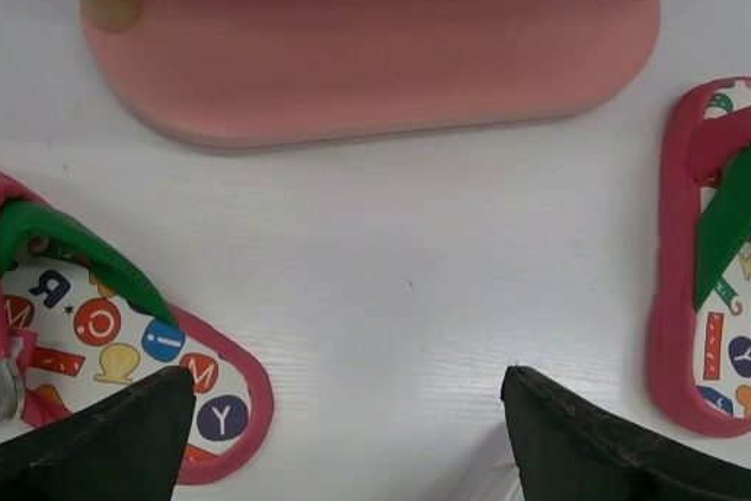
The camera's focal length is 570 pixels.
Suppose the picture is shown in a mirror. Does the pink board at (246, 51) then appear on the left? No
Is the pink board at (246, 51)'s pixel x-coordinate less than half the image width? Yes
